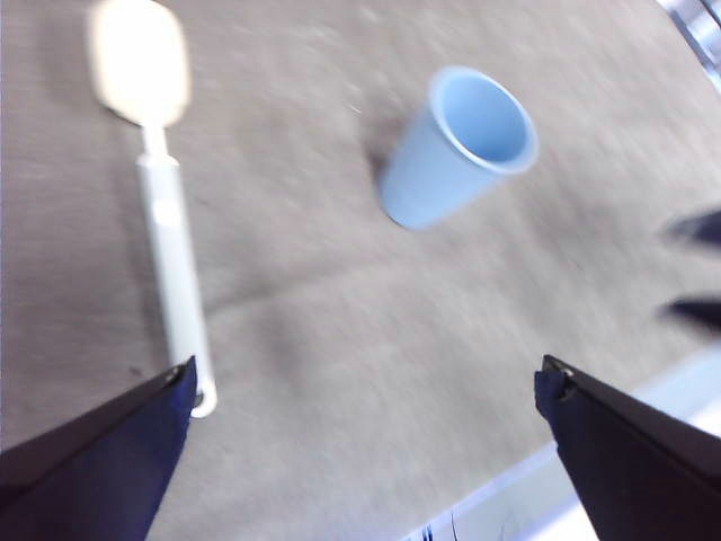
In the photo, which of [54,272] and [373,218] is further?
[373,218]

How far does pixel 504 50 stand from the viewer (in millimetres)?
605

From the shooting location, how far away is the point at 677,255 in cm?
57.2

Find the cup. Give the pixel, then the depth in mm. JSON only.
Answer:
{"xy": [451, 151], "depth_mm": 335}

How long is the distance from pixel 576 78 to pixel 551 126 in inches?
4.71

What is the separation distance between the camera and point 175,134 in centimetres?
36.6

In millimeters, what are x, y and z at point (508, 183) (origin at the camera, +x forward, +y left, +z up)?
(504, -137, 87)

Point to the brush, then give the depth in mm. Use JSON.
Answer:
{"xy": [169, 258], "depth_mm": 307}

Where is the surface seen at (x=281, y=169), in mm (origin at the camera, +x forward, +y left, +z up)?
(392, 68, 78)

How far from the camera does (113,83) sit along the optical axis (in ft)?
1.08

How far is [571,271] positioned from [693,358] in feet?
0.51

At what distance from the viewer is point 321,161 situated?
41.3 centimetres

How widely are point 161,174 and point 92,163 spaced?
48mm

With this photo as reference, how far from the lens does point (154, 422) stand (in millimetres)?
88

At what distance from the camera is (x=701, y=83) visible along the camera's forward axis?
31.92 inches

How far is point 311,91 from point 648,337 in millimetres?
387

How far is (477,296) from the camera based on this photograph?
42.2cm

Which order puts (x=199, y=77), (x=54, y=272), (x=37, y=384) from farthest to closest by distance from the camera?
(x=199, y=77) > (x=54, y=272) > (x=37, y=384)

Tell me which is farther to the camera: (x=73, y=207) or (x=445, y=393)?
(x=445, y=393)
